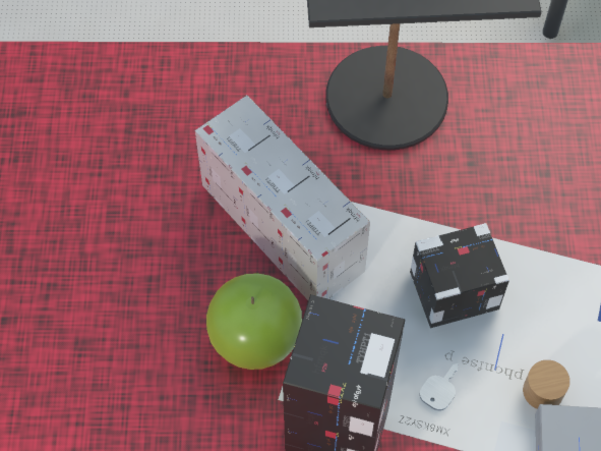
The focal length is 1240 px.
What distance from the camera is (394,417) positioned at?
3.450 ft

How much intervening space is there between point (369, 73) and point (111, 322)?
35.0cm

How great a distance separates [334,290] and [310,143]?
162 mm

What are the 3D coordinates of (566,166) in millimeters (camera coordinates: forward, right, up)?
(1168, 253, 56)

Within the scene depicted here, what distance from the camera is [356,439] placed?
92.0 cm

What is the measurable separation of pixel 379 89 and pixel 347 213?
210 millimetres

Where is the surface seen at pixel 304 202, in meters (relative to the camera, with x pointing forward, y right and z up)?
(1.038, 0.003, 0.020)

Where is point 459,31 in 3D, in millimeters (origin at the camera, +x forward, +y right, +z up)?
(2182, 281, 344)

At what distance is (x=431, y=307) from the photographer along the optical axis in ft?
3.49

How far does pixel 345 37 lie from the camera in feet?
7.14

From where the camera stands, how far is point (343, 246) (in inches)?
40.54

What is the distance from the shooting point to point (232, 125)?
1.07m

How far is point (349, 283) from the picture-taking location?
1.11 m

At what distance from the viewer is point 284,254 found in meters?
1.08

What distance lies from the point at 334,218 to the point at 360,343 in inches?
7.20

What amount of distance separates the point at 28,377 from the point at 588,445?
476mm

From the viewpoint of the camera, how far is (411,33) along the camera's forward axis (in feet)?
7.15
